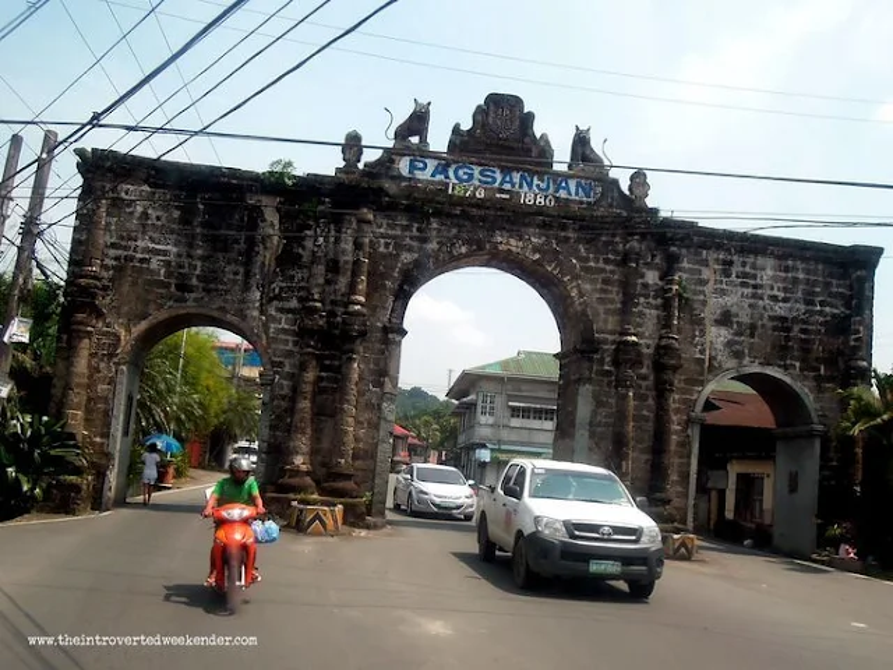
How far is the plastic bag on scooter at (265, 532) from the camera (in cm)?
872.7
